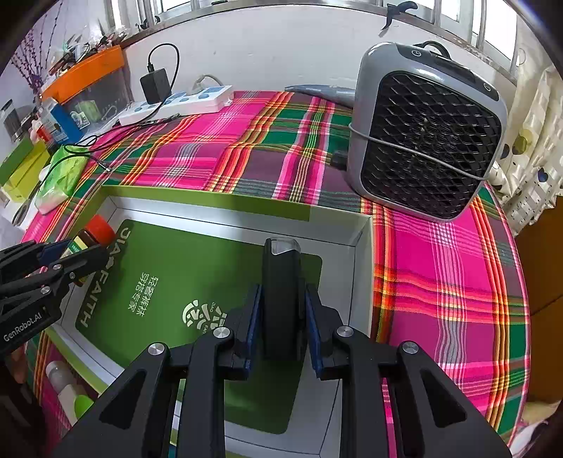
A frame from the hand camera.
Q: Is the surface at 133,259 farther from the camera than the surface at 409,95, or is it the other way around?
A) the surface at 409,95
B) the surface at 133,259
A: B)
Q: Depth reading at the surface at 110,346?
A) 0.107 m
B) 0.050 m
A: A)
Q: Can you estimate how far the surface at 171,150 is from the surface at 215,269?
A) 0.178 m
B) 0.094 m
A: A)
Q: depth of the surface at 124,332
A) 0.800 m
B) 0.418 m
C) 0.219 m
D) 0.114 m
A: D)
